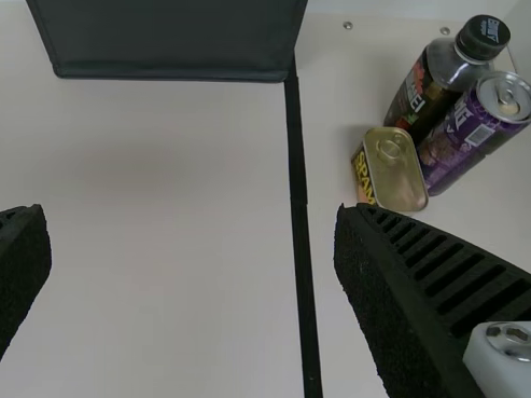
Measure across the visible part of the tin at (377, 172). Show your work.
Real size ≈ 6.7 cm
Endpoints: (355, 176), (419, 165)
Apparent size = √((419 - 355)² + (176 - 165)²) = 65 px
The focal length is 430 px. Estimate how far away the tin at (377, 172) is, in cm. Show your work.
Distance from the camera = focal length · real size / apparent size = 430 · 6.7 / 65 = 44.3 cm
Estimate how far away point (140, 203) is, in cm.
46.2
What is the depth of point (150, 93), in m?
0.523
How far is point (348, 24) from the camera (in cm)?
58.8
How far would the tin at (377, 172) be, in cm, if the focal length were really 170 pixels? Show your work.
Distance from the camera = focal length · real size / apparent size = 170 · 6.7 / 65 = 17.5 cm
